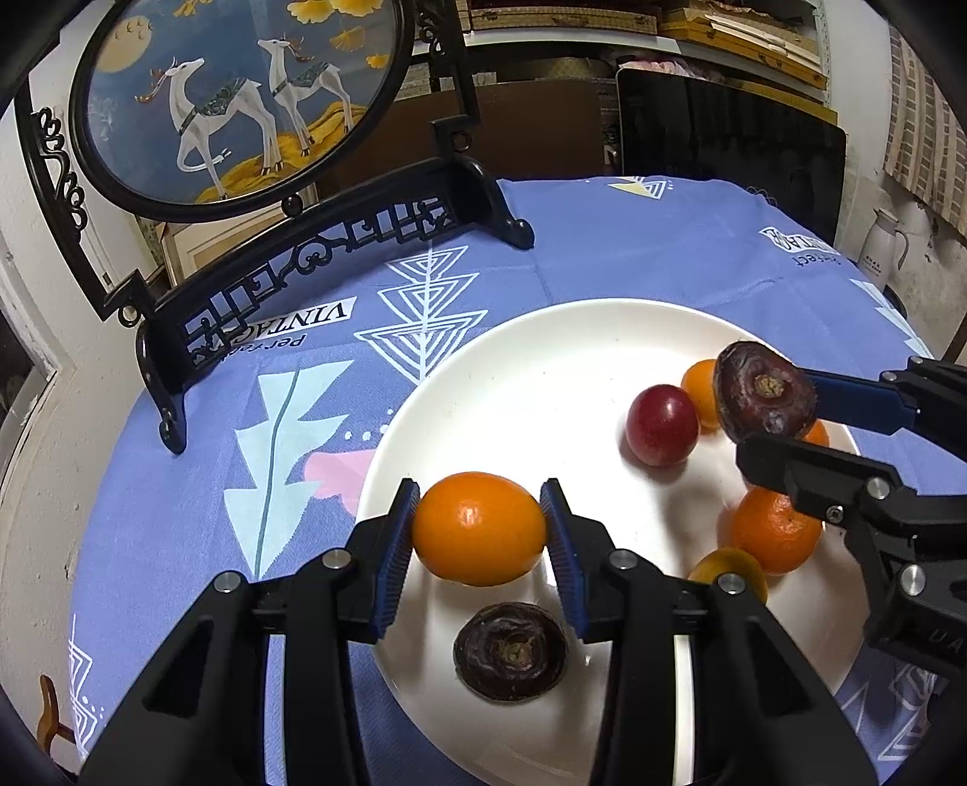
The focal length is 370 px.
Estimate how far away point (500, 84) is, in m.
0.723
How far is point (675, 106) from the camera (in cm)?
131.6
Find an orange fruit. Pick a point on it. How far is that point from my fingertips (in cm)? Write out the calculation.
Where the fingertips would meet: at (477, 494), depth ≈ 13.1 cm
Orange fruit: at (478, 528), depth ≈ 9.3 cm
Ahead = object depth - fingertip depth = 9.3 - 13.1 = -3.8 cm
Right of the fingertips ≈ 0.0 cm
Down from the fingertips ≈ -0.1 cm
Straight-line distance = √(ahead² + right² + down²) = √((-3.8)² + 0.0² + (-0.1)²) = 3.8 cm
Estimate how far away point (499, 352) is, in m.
0.202
